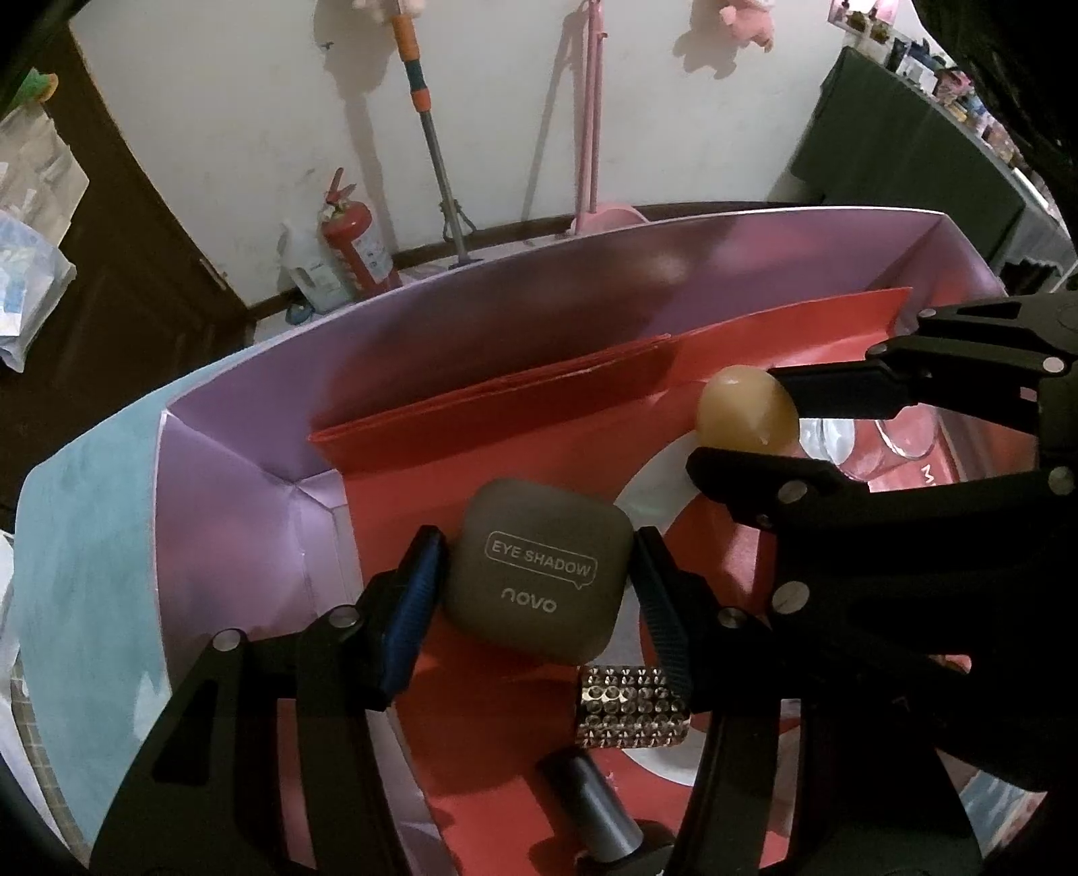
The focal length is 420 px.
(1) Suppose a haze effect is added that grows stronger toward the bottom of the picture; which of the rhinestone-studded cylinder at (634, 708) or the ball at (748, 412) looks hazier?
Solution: the rhinestone-studded cylinder
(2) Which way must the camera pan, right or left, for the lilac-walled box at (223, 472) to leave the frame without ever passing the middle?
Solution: right
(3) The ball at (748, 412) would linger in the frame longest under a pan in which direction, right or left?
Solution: right
